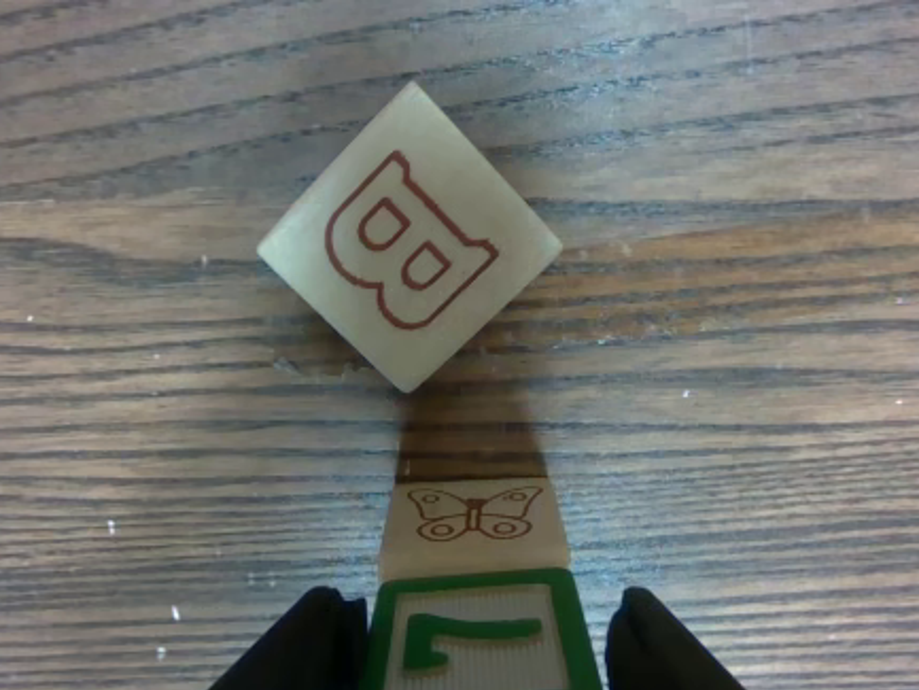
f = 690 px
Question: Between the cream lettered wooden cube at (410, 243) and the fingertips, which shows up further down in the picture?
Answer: The fingertips.

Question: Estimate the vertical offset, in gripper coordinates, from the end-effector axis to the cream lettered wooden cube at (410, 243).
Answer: Up by 1.9 in.

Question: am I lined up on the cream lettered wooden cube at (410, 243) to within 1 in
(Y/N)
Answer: N.

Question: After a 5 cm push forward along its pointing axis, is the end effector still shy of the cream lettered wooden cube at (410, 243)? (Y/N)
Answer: N.

